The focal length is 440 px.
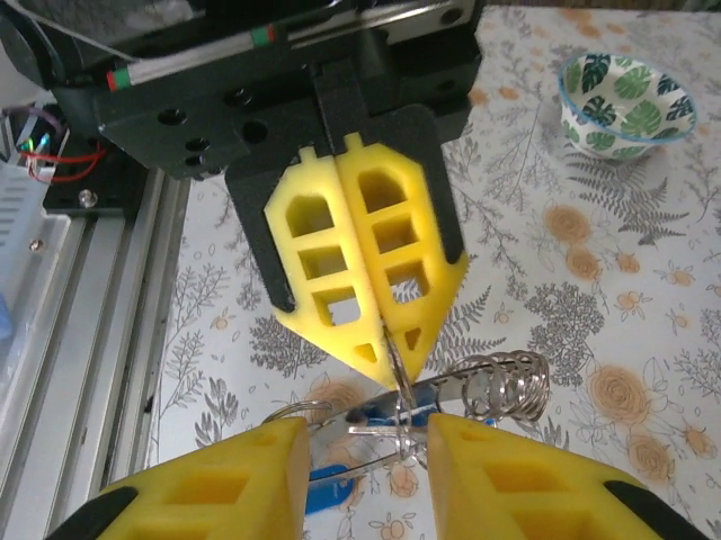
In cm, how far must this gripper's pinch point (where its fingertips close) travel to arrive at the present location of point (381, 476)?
19.2

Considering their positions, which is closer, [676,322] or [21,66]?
[21,66]

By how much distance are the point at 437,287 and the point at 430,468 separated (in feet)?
0.137

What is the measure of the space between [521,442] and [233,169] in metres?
0.084

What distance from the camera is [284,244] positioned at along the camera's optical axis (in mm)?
105

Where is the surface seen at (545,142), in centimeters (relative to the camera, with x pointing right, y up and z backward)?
(17.9, 12.6, -43.1)

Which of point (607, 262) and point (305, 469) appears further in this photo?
point (607, 262)

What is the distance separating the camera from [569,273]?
35.0 cm

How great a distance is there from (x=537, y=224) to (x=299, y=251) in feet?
1.041

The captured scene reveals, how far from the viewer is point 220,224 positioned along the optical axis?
0.352 metres

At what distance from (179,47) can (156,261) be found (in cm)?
26.2

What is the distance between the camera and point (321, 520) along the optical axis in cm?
24.9

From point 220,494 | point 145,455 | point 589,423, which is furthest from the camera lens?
point 589,423

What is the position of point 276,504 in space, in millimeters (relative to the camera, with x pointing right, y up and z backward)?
(-13, -34, -63)

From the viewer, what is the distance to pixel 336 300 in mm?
115

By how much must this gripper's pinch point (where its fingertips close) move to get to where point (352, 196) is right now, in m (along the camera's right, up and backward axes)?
(-0.004, 0.053, -0.011)

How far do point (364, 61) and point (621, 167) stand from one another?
15.99 inches

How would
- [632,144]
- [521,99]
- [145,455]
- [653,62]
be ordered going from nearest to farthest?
1. [145,455]
2. [632,144]
3. [521,99]
4. [653,62]

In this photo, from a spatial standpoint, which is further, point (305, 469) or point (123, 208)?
point (123, 208)

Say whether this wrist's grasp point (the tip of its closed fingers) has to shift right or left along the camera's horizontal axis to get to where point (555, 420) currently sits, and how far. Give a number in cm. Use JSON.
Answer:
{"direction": "right", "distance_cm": 12.6}

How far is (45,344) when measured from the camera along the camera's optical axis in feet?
0.949

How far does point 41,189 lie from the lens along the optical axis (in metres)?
0.357

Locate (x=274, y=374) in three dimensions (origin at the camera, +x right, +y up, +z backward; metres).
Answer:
(-0.059, -0.069, -0.291)

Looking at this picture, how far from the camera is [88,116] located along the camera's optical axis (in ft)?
1.117

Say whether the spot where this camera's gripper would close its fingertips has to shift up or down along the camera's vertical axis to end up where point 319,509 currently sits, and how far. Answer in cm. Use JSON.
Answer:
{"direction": "down", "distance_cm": 10.1}

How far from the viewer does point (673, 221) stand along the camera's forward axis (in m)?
0.388
